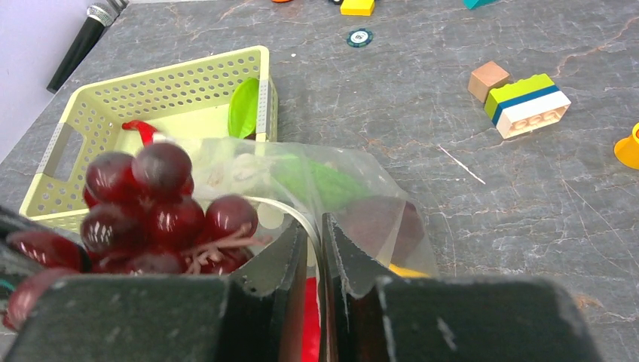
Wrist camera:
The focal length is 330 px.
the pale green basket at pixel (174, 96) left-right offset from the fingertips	left 20.8 centimetres
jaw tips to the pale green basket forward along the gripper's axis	31.5 centimetres
